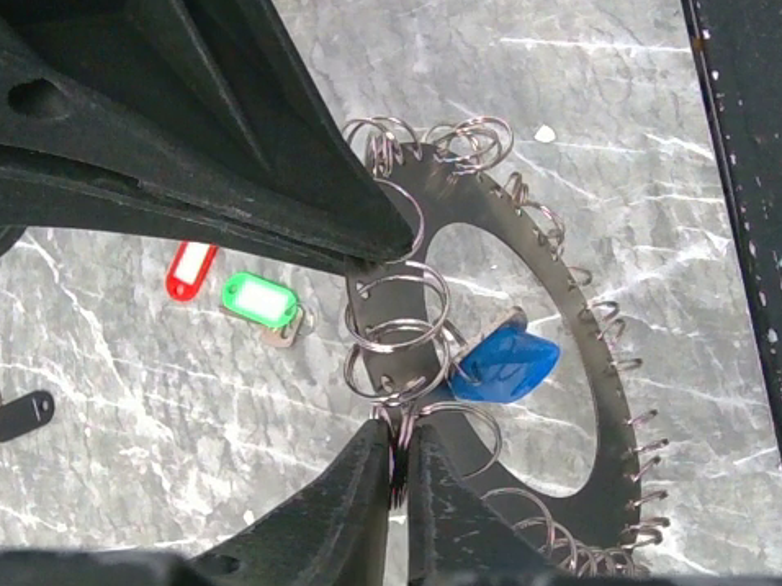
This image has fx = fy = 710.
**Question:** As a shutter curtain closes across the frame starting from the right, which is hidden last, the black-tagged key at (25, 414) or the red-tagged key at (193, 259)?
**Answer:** The black-tagged key.

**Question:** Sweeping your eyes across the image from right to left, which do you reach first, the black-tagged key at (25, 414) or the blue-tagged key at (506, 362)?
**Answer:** The blue-tagged key.

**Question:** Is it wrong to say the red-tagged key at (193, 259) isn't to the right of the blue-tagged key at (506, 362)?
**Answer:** No.

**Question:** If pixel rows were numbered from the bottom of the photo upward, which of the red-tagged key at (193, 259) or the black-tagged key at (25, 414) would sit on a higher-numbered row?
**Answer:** The red-tagged key.

